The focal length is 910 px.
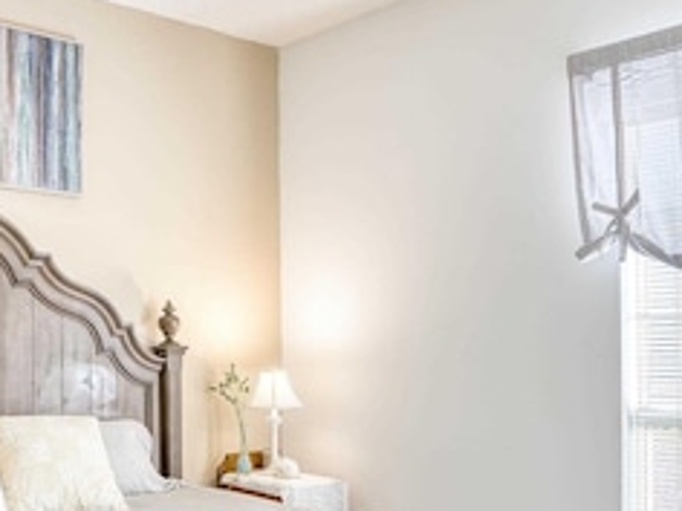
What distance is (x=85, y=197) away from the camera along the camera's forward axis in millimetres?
3784

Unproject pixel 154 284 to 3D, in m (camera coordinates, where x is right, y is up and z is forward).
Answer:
(-0.84, -0.13, 4.01)

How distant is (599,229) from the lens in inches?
136

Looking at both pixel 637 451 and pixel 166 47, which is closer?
pixel 637 451

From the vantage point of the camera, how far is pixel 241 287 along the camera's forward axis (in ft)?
14.4

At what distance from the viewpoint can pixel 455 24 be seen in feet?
13.0

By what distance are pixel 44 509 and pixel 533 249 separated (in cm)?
205

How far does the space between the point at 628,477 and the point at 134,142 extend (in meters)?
2.38

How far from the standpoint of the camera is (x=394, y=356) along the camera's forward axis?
4029 mm

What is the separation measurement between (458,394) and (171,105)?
1800 mm

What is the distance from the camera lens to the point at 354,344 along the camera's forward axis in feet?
13.8

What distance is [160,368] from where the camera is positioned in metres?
3.86

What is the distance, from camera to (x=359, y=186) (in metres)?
4.26

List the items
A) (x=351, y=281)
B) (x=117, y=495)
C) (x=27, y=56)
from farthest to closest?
(x=351, y=281) → (x=27, y=56) → (x=117, y=495)

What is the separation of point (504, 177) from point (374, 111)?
2.48 feet

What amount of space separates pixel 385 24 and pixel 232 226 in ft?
3.67

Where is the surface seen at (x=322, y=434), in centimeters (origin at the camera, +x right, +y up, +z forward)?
(-10, -85, 427)

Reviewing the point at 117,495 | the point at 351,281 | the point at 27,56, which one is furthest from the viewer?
the point at 351,281

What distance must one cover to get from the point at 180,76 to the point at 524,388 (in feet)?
6.71

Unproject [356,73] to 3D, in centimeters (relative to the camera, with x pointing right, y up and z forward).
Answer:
(4, 81, 432)

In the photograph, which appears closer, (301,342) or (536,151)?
(536,151)

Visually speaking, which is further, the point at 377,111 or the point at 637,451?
the point at 377,111

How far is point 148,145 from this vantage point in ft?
13.3
